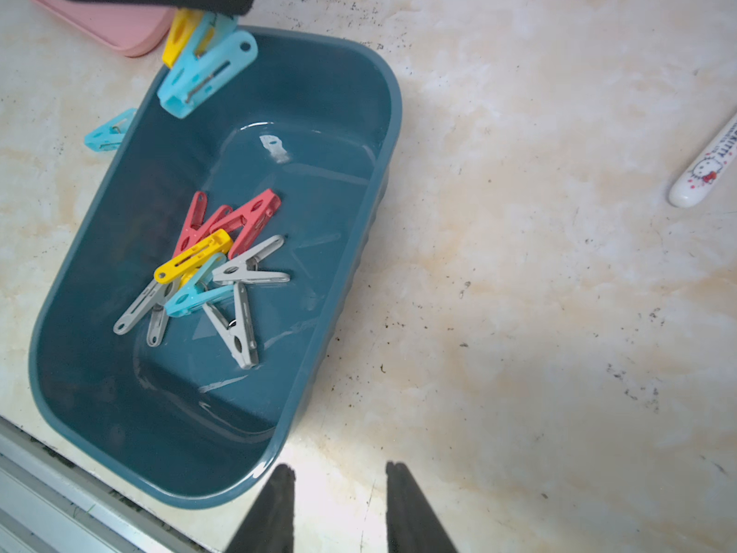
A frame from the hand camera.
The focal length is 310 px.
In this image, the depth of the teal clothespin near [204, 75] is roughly 174 mm.
